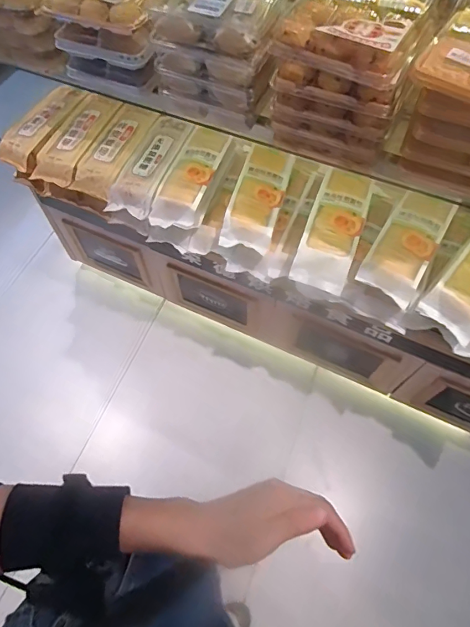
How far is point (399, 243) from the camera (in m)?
0.895
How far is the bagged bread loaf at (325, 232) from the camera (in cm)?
96.8
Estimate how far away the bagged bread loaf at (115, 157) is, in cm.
111.6
